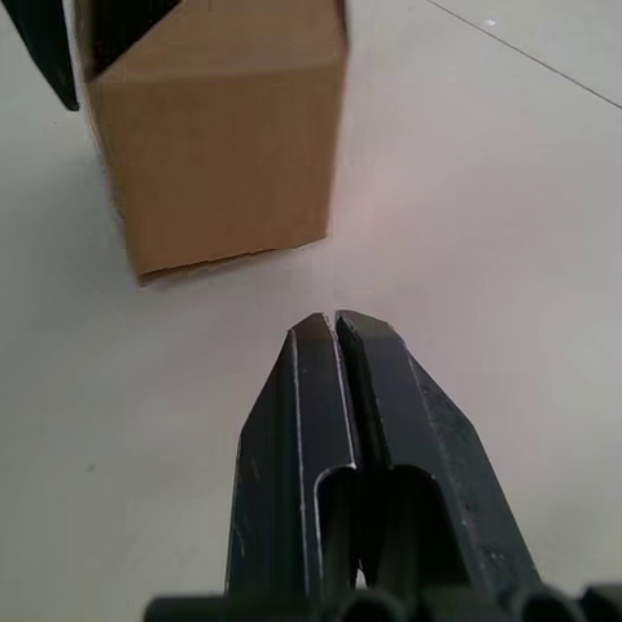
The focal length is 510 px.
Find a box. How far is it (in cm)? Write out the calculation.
Pixel: (215, 96)
Edges: (97, 138), (336, 138)
Span in the image = 336 - 97 = 239 px
Real span ~ 6.7 cm
Distance = focal length * real span / span in the image = 510 * 6.7 / 239 = 14.3 cm
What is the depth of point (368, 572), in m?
0.066
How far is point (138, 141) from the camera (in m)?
0.136
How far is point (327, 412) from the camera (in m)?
0.065
